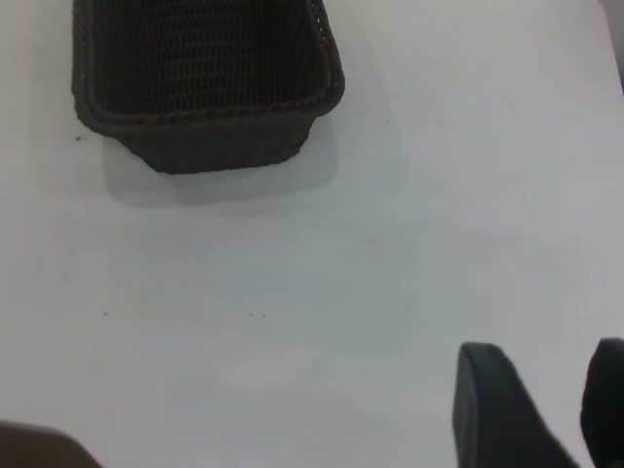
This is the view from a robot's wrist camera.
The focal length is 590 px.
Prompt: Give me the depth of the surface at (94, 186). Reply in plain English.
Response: Relative to the camera, the surface at (94, 186) sits at a depth of 51.0cm.

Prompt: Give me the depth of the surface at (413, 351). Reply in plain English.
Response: Relative to the camera, the surface at (413, 351) sits at a depth of 45.4cm.

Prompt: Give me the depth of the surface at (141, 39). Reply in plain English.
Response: Relative to the camera, the surface at (141, 39) sits at a depth of 56.6cm.

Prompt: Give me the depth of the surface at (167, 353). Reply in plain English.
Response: Relative to the camera, the surface at (167, 353) sits at a depth of 44.0cm.

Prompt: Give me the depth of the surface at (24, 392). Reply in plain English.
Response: Relative to the camera, the surface at (24, 392) sits at a depth of 41.9cm.

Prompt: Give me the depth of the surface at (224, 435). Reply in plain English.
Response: Relative to the camera, the surface at (224, 435) sits at a depth of 41.3cm.

